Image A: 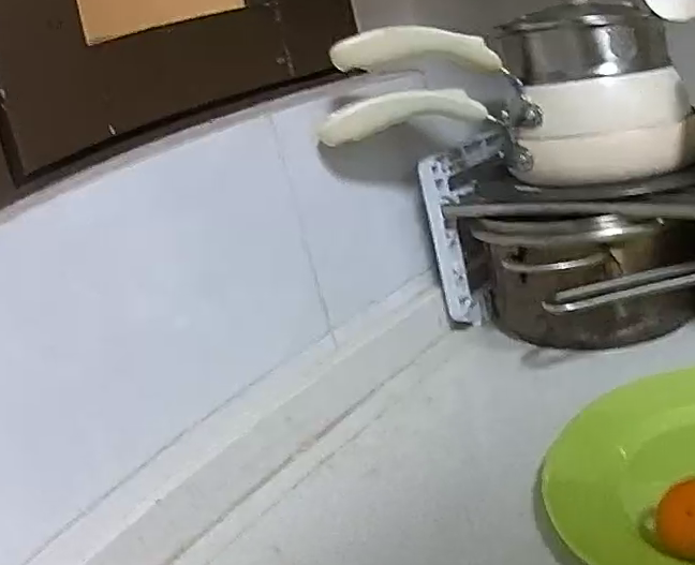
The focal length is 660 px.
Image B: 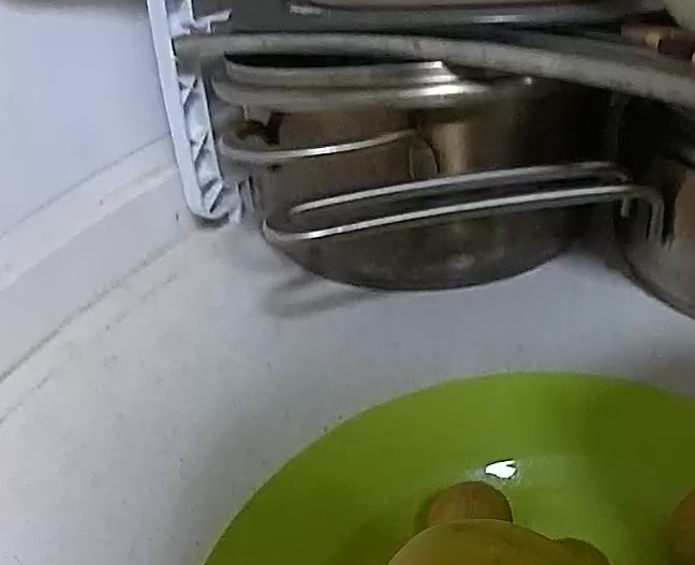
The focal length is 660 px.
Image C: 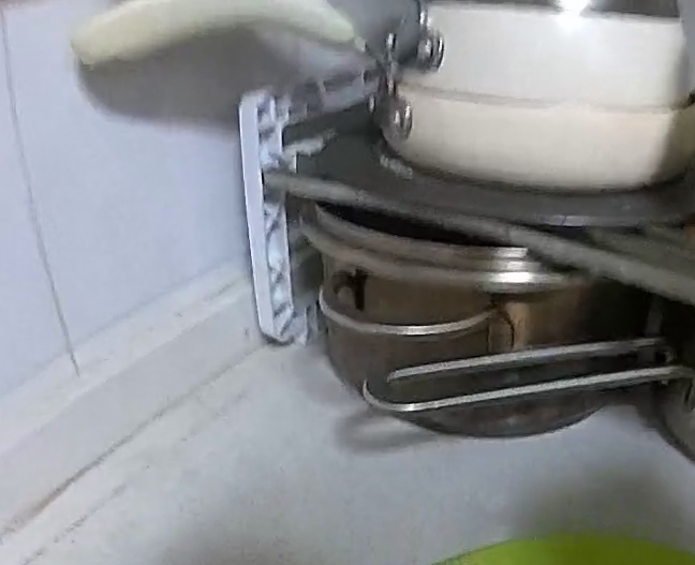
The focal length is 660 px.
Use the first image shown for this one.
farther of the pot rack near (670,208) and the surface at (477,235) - the surface at (477,235)
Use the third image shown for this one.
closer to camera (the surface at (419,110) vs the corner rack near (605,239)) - the corner rack near (605,239)
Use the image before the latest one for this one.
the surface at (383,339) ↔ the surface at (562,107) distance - 0.131 metres
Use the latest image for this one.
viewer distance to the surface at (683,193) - 0.285 metres
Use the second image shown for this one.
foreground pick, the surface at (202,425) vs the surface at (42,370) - the surface at (202,425)
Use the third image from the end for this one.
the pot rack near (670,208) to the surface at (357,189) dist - 0.249 metres
